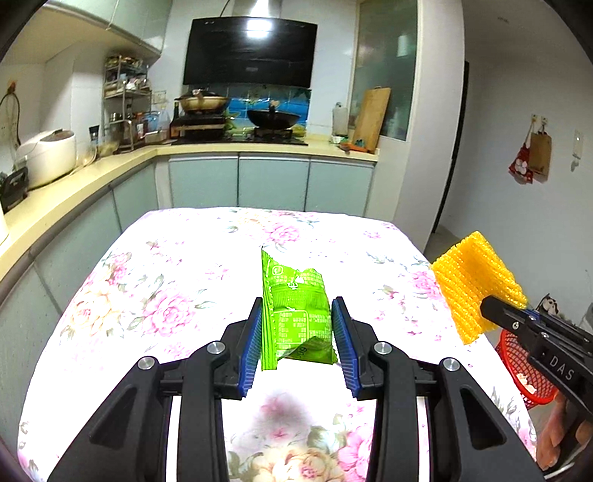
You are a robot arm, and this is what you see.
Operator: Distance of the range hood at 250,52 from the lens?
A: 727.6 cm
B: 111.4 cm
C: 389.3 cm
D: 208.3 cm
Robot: B
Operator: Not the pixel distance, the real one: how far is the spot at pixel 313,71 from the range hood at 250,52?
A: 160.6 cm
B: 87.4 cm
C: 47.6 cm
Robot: C
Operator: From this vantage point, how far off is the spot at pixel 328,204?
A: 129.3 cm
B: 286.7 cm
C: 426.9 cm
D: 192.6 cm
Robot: A
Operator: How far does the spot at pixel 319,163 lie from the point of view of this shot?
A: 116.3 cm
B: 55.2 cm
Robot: A
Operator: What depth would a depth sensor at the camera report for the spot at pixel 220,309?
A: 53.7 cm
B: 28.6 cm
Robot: B
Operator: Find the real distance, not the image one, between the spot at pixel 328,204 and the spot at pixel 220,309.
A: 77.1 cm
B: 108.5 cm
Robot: B
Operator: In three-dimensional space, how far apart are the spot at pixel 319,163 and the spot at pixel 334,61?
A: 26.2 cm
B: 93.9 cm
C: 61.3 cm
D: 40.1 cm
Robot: B
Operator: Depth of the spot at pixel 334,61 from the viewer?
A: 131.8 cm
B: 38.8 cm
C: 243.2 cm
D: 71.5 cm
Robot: A
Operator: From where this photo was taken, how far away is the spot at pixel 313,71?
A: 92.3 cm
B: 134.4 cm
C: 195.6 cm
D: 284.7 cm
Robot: B
